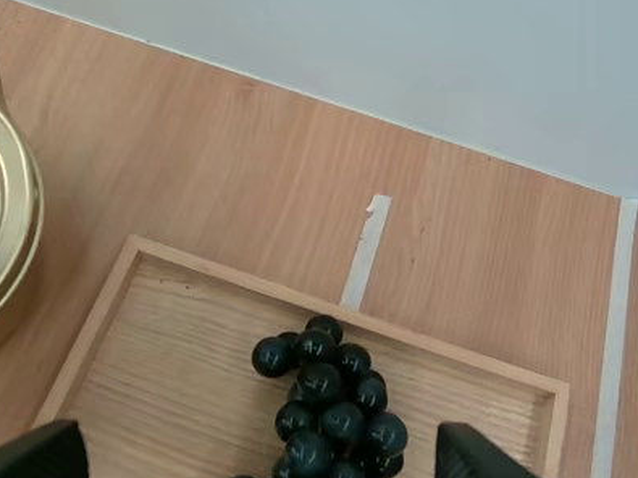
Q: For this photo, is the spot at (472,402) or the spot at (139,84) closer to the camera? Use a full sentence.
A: Of the spot at (139,84) and the spot at (472,402), the one nearer the lens is the spot at (472,402).
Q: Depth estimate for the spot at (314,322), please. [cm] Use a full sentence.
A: In camera coordinates, the spot at (314,322) has a depth of 33.1 centimeters.
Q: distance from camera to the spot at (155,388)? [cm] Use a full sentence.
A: The range from the camera to the spot at (155,388) is 33.2 centimeters.
